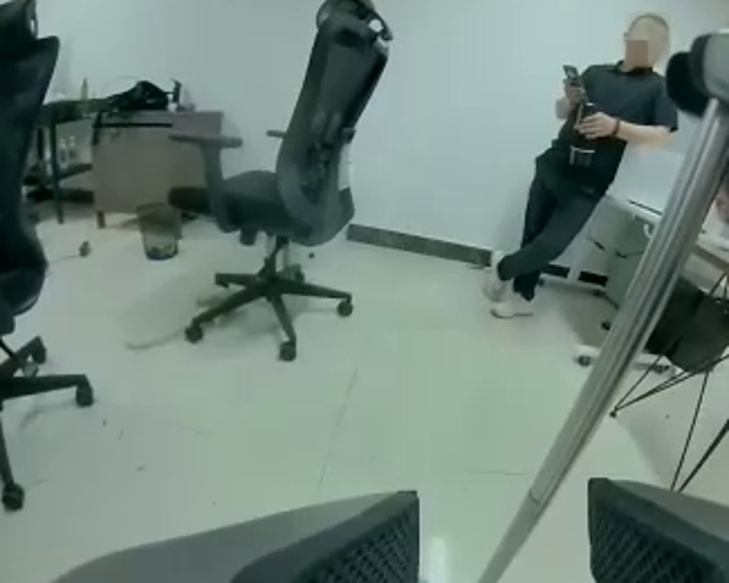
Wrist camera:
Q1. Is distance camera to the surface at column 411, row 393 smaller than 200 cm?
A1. yes

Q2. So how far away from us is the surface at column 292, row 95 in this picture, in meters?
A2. Its depth is about 2.117 m.

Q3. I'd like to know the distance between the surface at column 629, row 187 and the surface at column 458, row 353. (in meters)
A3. My estimate is 1.015 m.

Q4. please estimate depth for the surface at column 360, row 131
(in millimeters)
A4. I'd say 2101 mm.

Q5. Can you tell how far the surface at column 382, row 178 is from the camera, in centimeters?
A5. 218.7 cm from the camera.

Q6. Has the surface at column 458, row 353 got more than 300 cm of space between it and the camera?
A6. no

